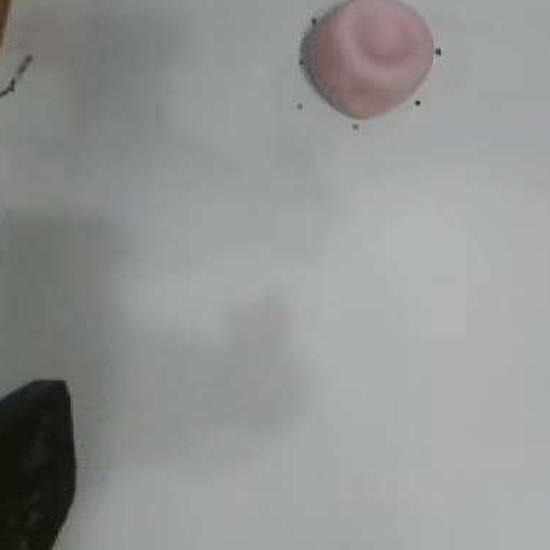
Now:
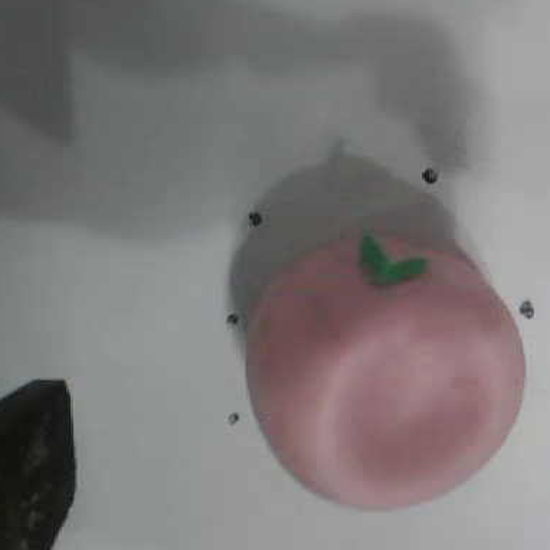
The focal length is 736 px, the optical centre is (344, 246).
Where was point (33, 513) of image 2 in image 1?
on the gripper
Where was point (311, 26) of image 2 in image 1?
out of view
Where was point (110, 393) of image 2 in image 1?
[246, 11]
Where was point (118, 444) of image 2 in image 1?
[249, 36]
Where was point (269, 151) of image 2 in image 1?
out of view
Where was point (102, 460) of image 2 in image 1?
[240, 44]
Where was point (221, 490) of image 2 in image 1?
[297, 58]
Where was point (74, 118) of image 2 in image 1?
out of view
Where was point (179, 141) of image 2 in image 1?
out of view
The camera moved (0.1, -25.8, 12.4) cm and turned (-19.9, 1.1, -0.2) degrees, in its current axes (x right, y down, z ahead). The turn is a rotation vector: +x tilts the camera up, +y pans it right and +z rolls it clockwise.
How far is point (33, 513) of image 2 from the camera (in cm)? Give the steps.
In image 1: it moves with the camera, so can't triangulate
Depth ≈ 10.7 cm
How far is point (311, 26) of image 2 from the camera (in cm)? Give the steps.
In image 1: out of view, so can't triangulate
Depth ≈ 15.0 cm
